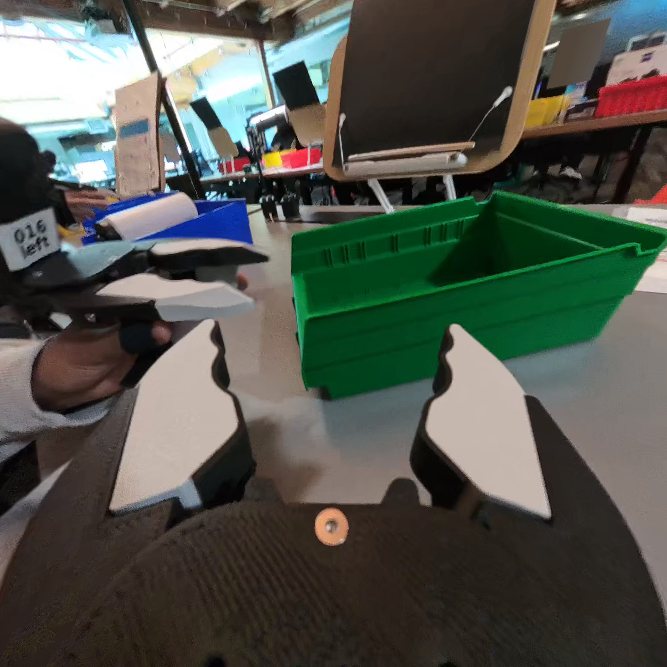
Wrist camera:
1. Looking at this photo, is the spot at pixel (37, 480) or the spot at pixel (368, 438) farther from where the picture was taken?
the spot at pixel (37, 480)
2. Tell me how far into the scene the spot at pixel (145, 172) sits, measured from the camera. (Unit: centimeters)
116.8 centimeters
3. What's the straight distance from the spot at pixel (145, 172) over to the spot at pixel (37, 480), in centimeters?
123.5 centimeters
